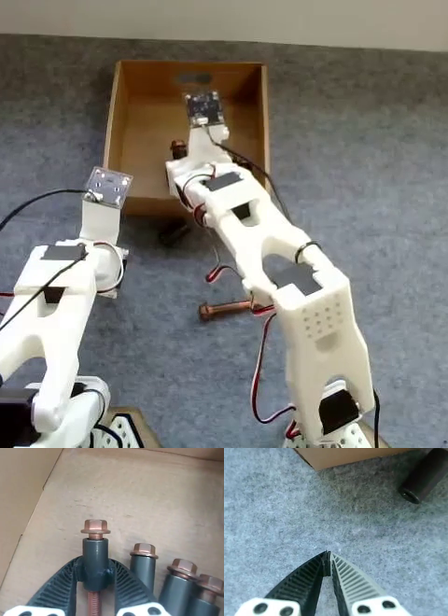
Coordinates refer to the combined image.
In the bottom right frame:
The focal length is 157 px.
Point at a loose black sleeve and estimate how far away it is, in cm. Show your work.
Position in the image: (423, 478)
Endpoints: (416, 465), (436, 484)
Apparent size = √((436 - 416)² + (484 - 465)²) = 28 px
True size ≈ 1.8 cm
Depth = focal length · true size / apparent size = 157 · 1.8 / 28 = 10.1 cm
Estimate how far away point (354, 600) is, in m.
0.077
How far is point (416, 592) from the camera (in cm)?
12.4
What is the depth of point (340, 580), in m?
0.091
